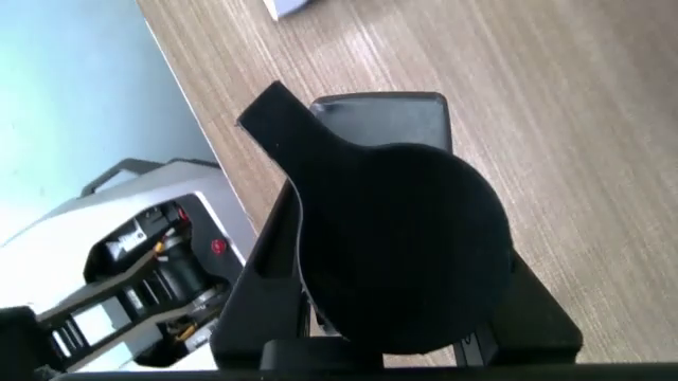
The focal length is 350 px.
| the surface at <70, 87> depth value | 39.8 inches. |
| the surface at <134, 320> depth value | 27.1 inches. |
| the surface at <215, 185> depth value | 29.6 inches. |
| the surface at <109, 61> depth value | 39.9 inches. |
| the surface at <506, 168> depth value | 8.6 inches. |
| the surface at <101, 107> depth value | 39.6 inches. |
